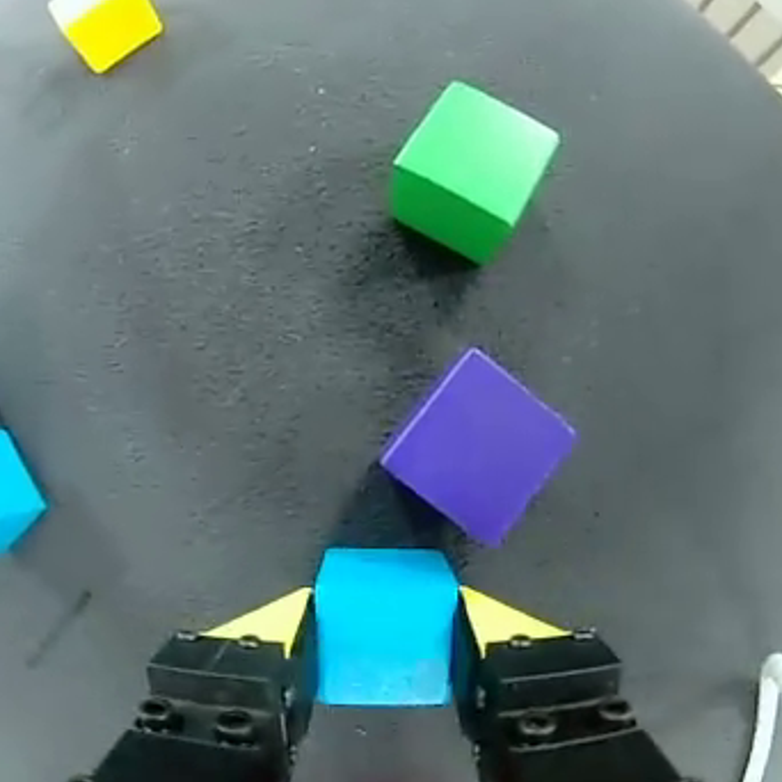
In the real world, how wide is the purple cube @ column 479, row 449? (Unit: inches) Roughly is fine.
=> 1
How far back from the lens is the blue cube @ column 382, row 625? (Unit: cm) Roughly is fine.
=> 10
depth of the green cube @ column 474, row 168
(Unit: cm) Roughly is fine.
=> 10
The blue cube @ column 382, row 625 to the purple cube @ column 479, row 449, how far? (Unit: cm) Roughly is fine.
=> 4
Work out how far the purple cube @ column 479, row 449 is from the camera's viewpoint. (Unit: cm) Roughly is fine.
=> 9
